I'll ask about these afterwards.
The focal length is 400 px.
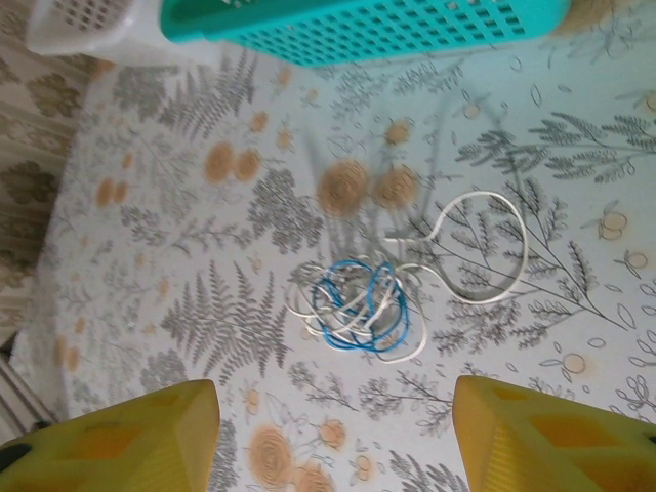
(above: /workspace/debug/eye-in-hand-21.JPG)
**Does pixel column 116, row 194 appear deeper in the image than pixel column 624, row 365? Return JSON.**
{"estimate": true}

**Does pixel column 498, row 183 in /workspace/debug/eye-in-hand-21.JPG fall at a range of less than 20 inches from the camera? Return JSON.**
{"estimate": true}

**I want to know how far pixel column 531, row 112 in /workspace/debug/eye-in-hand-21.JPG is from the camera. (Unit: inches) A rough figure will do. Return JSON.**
{"estimate_in": 9}

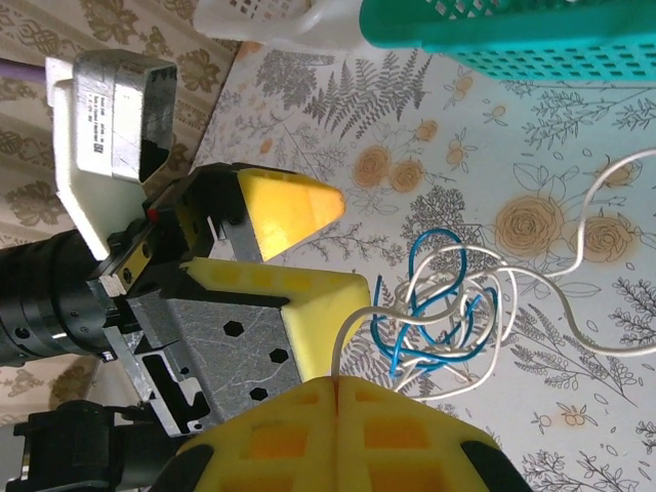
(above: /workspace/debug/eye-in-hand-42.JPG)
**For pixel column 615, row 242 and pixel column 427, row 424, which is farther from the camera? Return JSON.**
{"estimate": "pixel column 615, row 242"}

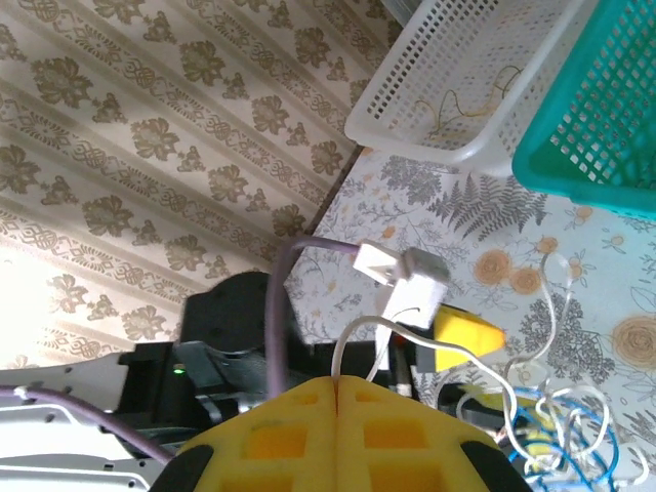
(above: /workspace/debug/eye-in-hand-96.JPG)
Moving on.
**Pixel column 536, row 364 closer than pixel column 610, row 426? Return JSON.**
{"estimate": false}

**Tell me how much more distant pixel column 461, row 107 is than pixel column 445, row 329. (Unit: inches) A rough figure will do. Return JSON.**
{"estimate_in": 9}

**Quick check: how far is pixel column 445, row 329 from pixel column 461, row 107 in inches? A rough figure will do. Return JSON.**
{"estimate_in": 14}

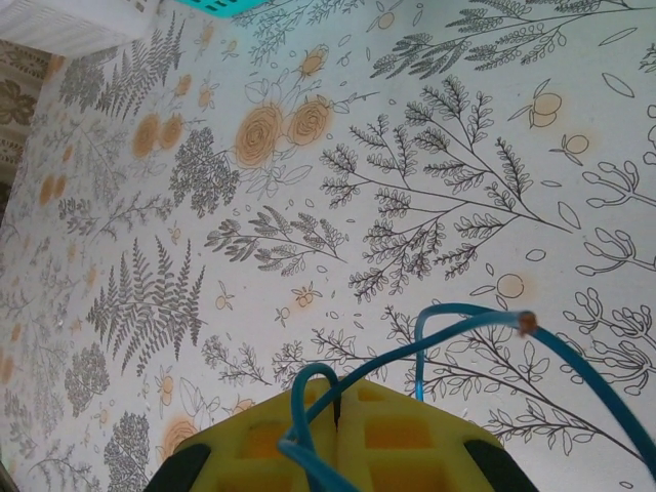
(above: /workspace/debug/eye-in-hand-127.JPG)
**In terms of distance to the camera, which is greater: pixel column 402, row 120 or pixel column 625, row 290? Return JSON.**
{"estimate": "pixel column 402, row 120"}

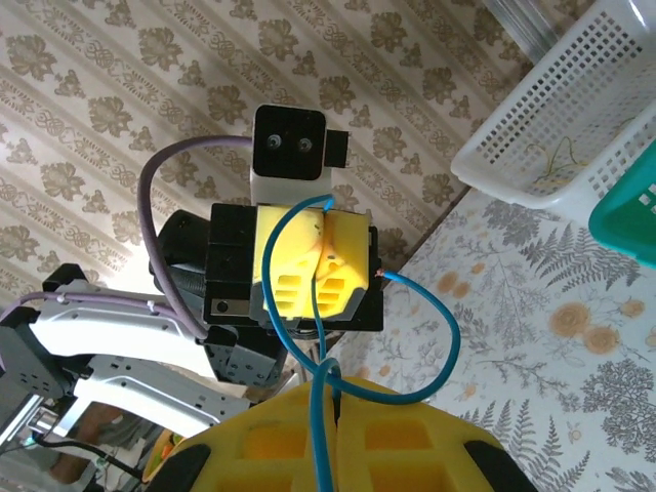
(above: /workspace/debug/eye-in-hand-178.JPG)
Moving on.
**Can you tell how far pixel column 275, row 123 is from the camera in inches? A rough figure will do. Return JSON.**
{"estimate_in": 9}

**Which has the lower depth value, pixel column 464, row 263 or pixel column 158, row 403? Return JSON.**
{"estimate": "pixel column 158, row 403"}

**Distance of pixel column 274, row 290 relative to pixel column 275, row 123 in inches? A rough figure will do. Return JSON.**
{"estimate_in": 4}

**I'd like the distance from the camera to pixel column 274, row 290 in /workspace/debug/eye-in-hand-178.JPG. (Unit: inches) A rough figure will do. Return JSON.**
{"estimate_in": 7}

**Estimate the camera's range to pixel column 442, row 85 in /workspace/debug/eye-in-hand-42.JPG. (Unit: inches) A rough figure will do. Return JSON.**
{"estimate_in": 13}

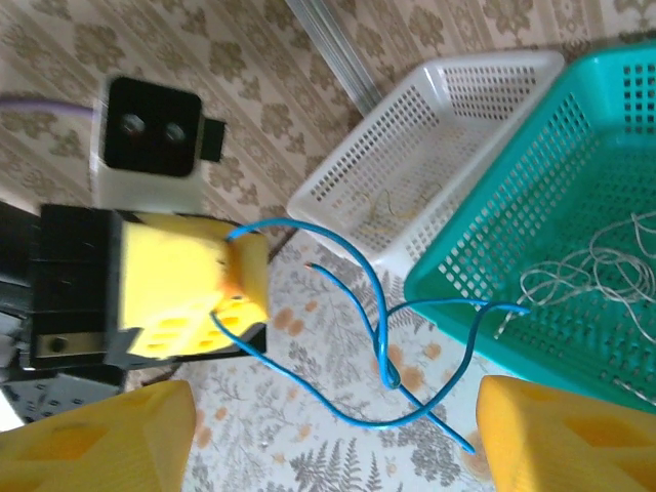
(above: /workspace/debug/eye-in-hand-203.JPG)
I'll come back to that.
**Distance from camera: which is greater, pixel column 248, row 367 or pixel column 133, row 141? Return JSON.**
{"estimate": "pixel column 248, row 367"}

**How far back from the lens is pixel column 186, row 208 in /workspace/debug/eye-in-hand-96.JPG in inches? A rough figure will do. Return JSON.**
{"estimate_in": 26}

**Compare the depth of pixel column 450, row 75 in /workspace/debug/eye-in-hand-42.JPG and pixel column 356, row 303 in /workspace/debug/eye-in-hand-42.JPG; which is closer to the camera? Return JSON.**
{"estimate": "pixel column 356, row 303 in /workspace/debug/eye-in-hand-42.JPG"}

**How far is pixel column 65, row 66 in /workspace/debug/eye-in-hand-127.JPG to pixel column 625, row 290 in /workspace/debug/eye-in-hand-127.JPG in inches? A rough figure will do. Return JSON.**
{"estimate_in": 25}

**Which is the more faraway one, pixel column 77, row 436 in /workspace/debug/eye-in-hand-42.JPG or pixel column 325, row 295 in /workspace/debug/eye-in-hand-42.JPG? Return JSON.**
{"estimate": "pixel column 77, row 436 in /workspace/debug/eye-in-hand-42.JPG"}

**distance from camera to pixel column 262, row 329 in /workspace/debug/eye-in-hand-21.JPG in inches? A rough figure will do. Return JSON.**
{"estimate_in": 12}

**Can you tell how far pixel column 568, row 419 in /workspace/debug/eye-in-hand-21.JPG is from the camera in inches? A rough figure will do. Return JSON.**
{"estimate_in": 3}

